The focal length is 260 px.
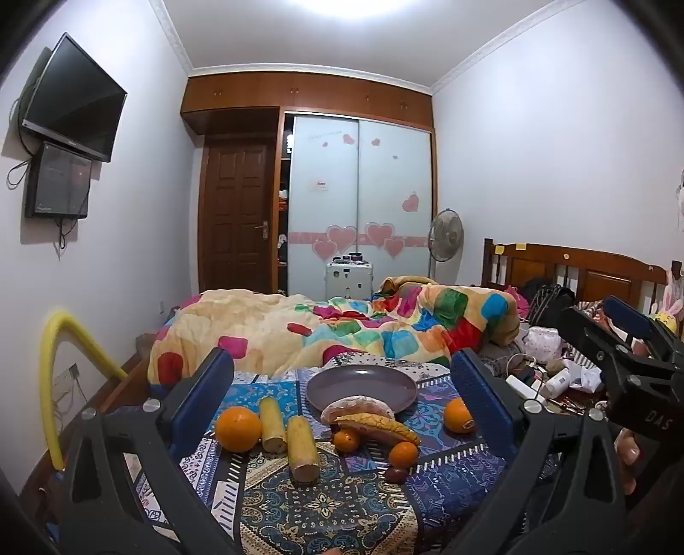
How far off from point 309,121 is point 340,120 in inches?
11.79

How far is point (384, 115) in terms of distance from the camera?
2.224 m

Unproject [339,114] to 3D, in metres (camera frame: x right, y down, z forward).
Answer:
(-0.036, -1.509, 2.128)

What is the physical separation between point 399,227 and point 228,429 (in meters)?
2.345

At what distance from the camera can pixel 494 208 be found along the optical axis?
1.659 m

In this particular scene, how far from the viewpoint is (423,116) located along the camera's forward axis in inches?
91.10

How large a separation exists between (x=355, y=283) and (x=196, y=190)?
2.068m

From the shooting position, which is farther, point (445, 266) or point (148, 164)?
point (445, 266)

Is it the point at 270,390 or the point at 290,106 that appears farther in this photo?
the point at 290,106

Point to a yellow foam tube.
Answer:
(48, 371)

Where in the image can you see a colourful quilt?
(342, 329)

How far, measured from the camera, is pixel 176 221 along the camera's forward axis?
2.163m

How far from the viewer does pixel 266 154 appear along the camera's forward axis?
8.629 ft

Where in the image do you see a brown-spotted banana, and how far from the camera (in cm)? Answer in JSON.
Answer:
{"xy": [381, 427], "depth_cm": 28.0}

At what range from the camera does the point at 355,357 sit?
64.8 centimetres

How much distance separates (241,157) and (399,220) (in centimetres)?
185.8

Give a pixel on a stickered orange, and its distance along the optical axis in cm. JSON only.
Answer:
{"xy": [458, 416], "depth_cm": 30.4}

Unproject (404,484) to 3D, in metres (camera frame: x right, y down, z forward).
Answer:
(0.070, 0.239, 0.224)

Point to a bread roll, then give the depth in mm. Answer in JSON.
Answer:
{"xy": [357, 409], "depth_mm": 330}

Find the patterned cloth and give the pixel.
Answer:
(325, 508)

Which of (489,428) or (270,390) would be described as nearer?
(489,428)

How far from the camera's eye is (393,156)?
7.602 feet

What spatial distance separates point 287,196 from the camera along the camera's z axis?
2.219 meters
